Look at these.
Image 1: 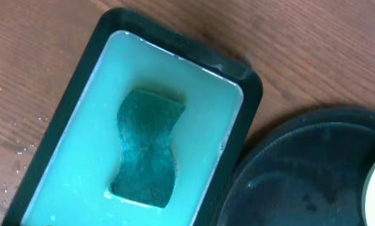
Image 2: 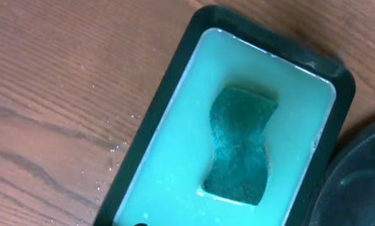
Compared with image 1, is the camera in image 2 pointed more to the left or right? Left.
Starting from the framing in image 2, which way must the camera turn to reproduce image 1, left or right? Right.
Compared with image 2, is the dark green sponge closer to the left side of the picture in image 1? Yes.
